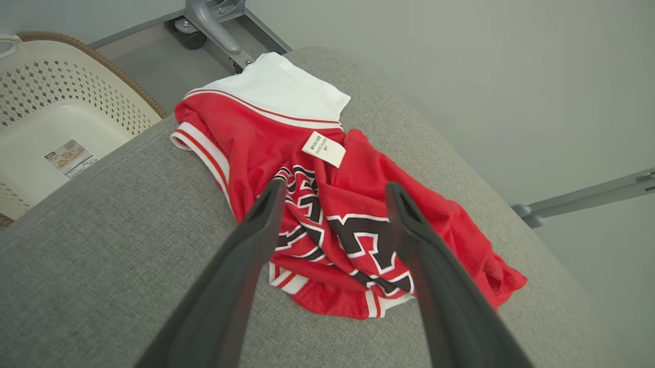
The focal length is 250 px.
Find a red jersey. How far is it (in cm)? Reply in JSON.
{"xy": [251, 116], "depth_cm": 19.8}
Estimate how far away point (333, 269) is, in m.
0.16
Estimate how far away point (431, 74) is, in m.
0.48
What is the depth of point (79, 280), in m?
0.13
